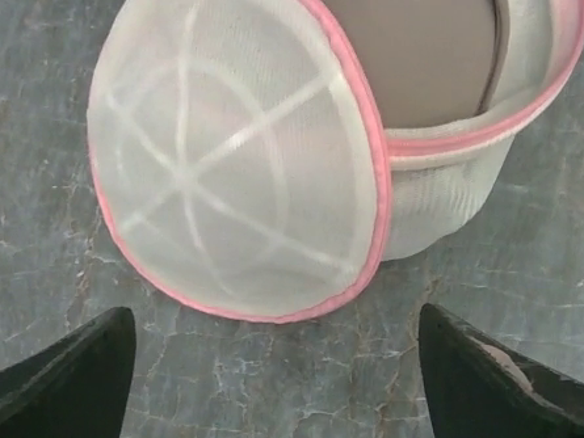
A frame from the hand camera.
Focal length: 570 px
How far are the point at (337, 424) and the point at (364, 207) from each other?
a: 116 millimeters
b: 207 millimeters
a
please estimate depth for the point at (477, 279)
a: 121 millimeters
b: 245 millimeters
b
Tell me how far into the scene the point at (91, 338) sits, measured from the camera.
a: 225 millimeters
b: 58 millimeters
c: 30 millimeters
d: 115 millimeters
d
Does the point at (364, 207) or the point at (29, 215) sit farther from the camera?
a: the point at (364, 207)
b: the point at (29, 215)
b
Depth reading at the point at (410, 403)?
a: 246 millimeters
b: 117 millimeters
a
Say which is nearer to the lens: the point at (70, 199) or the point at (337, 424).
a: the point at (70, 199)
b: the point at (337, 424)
b
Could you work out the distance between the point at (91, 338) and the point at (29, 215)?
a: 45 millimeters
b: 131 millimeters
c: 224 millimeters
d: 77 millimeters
c
